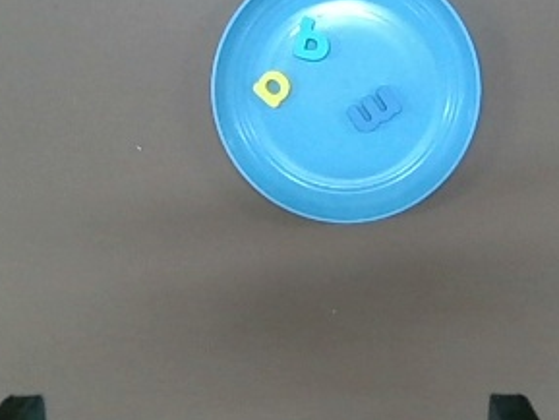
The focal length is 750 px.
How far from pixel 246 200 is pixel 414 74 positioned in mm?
162

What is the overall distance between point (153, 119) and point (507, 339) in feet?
1.08

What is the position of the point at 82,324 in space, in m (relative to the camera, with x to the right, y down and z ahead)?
(-0.159, 0.091, 0.630)

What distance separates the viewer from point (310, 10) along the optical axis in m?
0.54

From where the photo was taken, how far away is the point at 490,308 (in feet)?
1.96

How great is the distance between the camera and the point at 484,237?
1.914ft

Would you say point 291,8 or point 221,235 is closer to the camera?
point 291,8

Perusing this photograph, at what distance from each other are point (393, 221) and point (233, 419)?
213 millimetres

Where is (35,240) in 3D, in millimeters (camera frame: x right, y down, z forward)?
(-194, 23, 616)

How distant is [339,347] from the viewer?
61.7 cm

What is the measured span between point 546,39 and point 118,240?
36.6cm

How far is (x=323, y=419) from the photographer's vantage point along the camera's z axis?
634 millimetres

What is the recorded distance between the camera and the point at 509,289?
59.2cm

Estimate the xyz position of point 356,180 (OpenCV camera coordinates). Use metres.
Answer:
(0.059, -0.023, 0.571)

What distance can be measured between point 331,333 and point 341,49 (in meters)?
0.23

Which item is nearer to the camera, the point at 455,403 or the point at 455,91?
the point at 455,91

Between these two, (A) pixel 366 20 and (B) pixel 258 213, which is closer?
(A) pixel 366 20

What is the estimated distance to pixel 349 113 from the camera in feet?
1.84

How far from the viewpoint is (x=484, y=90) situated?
0.56 meters

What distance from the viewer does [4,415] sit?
14.6cm
